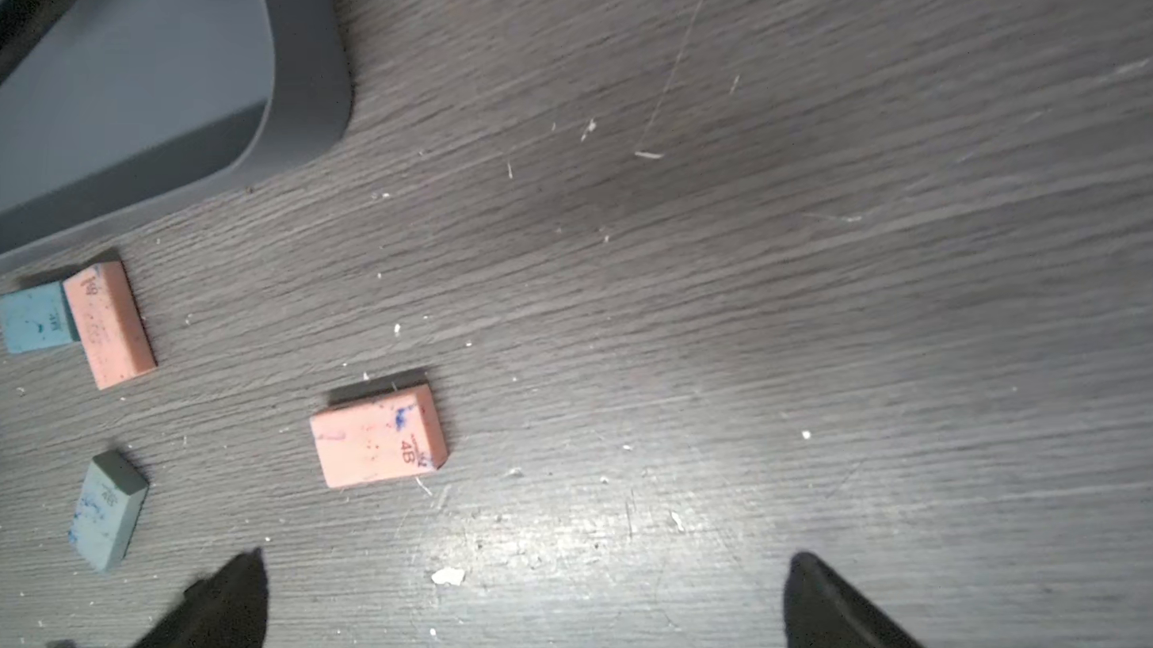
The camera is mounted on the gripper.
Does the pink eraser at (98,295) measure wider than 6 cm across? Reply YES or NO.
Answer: NO
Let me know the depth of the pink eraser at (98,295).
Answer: 21.7 cm
